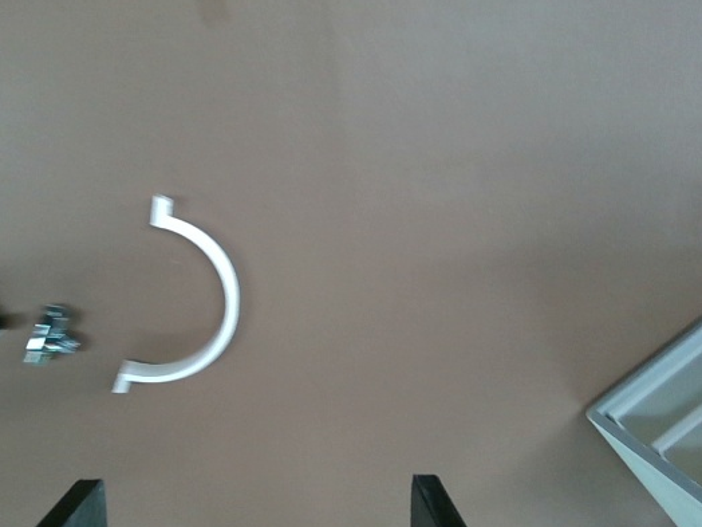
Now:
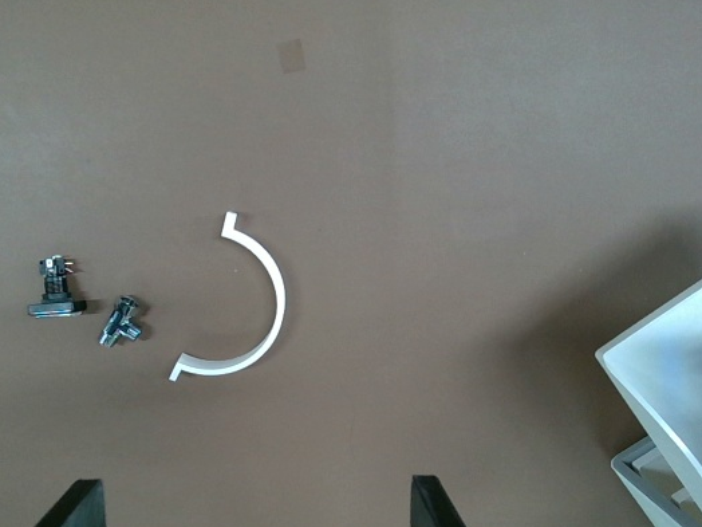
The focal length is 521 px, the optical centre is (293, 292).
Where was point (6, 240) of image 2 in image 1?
out of view
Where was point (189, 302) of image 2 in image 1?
[127, 303]
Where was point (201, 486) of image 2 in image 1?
[168, 497]
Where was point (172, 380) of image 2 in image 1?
[120, 392]
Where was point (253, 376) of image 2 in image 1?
[211, 374]
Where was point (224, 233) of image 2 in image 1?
[157, 222]
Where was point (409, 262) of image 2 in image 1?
[368, 231]
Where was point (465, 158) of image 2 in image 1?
[420, 110]
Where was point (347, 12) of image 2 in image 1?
out of view
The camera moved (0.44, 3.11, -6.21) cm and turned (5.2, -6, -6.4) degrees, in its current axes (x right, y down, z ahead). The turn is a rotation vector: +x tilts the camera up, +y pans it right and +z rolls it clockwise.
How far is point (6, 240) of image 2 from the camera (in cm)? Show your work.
Match in image 1: out of view, so can't triangulate
Depth ~ 57.6 cm
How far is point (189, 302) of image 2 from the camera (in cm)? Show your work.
Match in image 1: (127, 303)
Lens distortion: small
Without the rotation = (127, 303) rotated by (-5.2, 6, 6.4) degrees = (182, 334)
Parallax in y = 334 - 302 = 32 px
Pixels from centre = 334 - 292 = 42 px
Depth = (focal length * move down - pixels from centre * move ahead) / parallax = (521 * 3.11 - 42 * (-6.21)) / 32 = (1620.31 - (-260.82)) / 32 = 1881.13 / 32 = 58.8 cm
